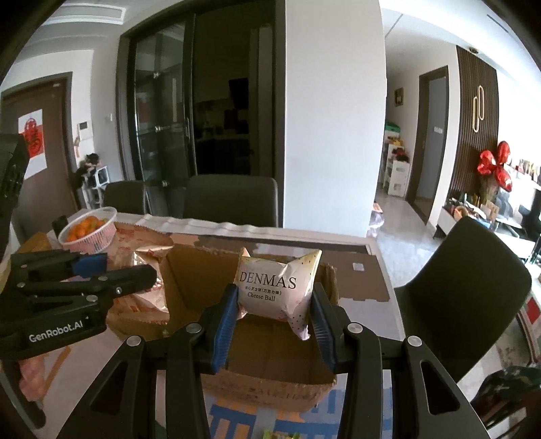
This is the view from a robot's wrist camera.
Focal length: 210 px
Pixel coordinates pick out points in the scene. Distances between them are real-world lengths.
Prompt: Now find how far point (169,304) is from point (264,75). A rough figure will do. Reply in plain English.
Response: I'd say 143 centimeters.

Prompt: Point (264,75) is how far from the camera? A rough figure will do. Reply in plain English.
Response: Close to 110 centimeters.

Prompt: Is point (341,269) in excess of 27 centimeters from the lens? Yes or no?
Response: yes

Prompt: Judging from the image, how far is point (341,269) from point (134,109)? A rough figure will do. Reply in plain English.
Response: About 202 centimeters.

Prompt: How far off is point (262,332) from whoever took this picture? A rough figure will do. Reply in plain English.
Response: It's 30 centimeters away.

